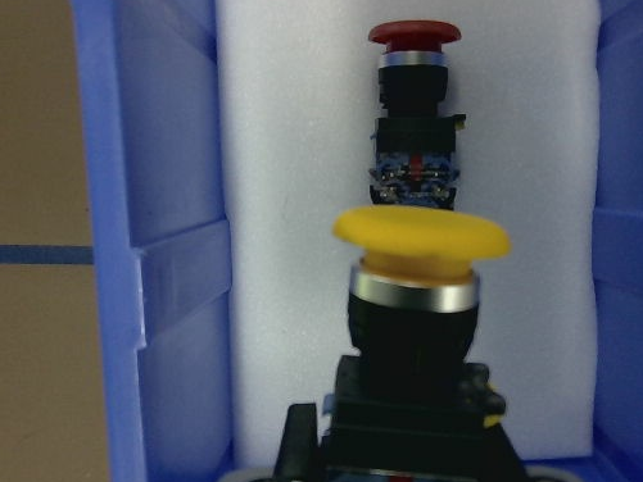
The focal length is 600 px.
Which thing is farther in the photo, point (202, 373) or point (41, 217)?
point (41, 217)

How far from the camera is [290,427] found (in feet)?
0.456

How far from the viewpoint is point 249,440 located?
0.944 feet

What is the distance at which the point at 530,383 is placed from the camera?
0.909 ft

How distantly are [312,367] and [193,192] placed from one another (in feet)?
0.339

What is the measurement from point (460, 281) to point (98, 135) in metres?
0.110

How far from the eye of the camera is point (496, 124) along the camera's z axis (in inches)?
10.49

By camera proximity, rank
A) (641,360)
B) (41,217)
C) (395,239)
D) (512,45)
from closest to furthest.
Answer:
(395,239) < (641,360) < (512,45) < (41,217)

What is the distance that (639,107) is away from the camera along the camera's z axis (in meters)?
0.226

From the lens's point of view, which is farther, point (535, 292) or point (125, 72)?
point (535, 292)

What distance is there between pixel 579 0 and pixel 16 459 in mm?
365

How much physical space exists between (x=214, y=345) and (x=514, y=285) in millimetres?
138

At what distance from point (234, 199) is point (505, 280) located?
131mm

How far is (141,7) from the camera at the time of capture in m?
0.186

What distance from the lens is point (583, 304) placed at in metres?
0.272

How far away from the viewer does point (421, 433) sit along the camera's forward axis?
121mm

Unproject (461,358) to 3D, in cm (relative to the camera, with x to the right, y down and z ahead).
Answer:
(3.0, 2.5, 12.8)

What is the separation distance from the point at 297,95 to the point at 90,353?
0.572 ft

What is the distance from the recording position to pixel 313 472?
0.122 m

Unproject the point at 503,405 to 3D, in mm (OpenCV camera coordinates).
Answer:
(39, 35, 126)

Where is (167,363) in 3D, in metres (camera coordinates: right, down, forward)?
(-0.051, 0.041, 0.202)

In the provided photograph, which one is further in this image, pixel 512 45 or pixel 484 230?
pixel 512 45

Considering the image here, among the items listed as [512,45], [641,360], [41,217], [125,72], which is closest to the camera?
[125,72]
